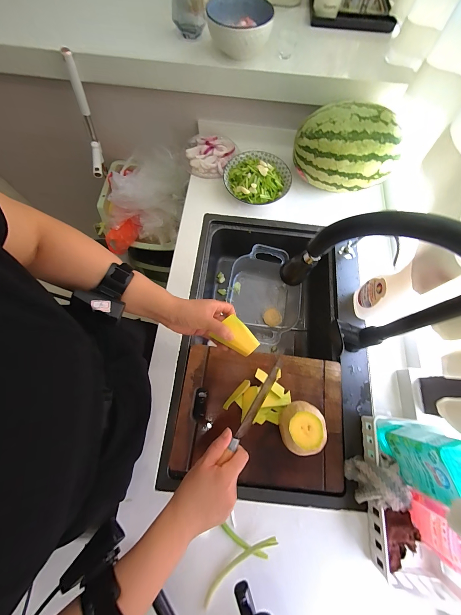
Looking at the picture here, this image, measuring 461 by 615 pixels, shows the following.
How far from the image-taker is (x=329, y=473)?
1.777ft

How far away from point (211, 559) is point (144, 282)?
0.53 metres

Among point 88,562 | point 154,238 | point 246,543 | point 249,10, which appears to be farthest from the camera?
point 154,238

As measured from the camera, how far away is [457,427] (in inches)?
14.21

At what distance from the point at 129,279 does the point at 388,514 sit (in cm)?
62.4

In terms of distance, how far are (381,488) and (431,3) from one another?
1.06 metres

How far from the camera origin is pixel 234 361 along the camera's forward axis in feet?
1.99

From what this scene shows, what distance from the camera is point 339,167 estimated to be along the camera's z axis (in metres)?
0.60

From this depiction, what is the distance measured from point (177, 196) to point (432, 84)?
2.621ft

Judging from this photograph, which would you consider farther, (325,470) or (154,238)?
(154,238)

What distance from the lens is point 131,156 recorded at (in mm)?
928

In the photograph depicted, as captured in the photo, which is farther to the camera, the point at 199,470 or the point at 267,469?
the point at 267,469

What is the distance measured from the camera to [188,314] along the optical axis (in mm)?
419

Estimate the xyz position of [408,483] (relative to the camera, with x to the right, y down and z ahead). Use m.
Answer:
(0.341, 0.330, 0.493)

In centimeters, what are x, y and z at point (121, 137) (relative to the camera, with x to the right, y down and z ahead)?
(-40.2, -63.2, 87.1)

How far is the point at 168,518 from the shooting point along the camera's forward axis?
1.176 feet

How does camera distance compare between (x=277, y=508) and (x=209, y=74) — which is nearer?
(x=277, y=508)

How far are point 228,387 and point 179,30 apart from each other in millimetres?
939

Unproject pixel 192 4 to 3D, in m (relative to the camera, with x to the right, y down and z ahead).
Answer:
(-0.107, -0.858, 0.629)

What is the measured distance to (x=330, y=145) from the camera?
1.882 feet

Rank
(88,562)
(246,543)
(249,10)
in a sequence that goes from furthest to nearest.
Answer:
(249,10) > (246,543) > (88,562)

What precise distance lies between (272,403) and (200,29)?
989mm

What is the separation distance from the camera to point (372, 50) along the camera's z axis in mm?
680
